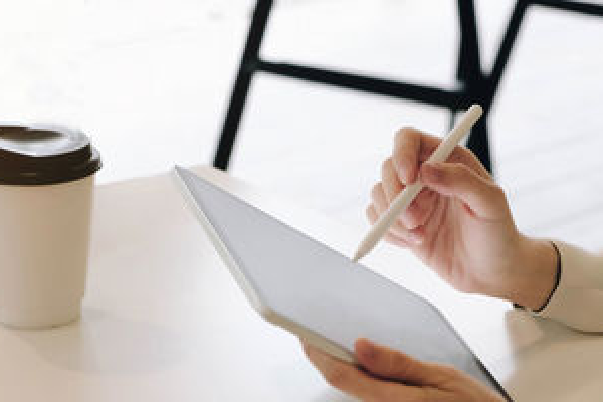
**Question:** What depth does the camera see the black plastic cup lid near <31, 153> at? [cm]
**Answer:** 114.9 cm

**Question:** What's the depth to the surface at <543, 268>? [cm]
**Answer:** 126.5 cm

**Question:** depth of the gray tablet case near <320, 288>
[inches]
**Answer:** 43.9 in

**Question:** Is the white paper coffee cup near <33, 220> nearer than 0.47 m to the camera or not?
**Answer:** No

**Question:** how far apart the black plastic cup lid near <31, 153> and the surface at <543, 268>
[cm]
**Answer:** 36.8 cm

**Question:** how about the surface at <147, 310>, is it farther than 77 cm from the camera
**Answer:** Yes

